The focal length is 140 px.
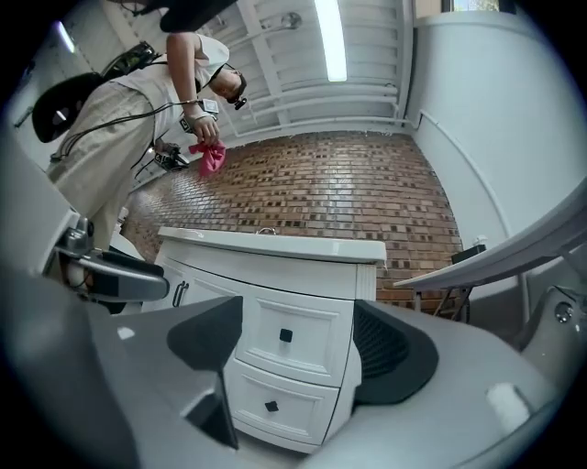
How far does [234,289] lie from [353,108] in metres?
2.38

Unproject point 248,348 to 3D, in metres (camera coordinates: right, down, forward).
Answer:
(-0.123, 0.308, 0.293)

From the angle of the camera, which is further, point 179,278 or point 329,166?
point 329,166

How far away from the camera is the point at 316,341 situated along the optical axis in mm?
273

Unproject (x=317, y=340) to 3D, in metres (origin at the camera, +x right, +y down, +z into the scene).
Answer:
(0.054, 0.253, 0.274)

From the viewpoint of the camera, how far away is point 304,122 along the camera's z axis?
1.60m

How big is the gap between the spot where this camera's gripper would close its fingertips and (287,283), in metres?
0.27

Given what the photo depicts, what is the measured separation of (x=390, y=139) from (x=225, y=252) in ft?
6.36

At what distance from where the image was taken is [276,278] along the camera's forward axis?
14.81 inches

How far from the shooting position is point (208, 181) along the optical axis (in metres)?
1.71

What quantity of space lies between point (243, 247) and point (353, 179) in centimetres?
106.2

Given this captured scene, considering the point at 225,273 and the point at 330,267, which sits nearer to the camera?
the point at 330,267

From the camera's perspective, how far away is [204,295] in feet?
1.31

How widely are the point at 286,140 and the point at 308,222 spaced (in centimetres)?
136.0

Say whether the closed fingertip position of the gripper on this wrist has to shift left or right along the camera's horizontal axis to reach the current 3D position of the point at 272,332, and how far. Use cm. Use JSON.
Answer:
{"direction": "left", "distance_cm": 4.8}

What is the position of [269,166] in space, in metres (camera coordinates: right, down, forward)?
(-0.288, -0.751, 1.468)

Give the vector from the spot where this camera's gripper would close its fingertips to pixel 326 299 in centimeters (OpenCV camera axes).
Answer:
(8.6, 11.3, 20.7)

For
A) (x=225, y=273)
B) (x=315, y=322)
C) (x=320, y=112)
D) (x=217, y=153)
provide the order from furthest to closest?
(x=320, y=112), (x=217, y=153), (x=225, y=273), (x=315, y=322)

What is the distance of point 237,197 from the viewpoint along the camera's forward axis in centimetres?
135.5

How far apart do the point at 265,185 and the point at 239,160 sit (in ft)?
2.68

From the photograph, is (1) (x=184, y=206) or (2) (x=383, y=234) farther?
(1) (x=184, y=206)

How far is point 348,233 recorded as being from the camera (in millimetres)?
877

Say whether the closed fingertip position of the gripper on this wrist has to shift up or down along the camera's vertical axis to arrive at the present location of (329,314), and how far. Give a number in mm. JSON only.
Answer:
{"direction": "down", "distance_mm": 143}

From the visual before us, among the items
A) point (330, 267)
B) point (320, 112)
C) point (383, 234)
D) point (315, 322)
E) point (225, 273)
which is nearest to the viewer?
point (315, 322)

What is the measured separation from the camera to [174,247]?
54.2 cm

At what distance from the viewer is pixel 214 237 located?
45.0cm

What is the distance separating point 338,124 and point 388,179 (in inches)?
44.69
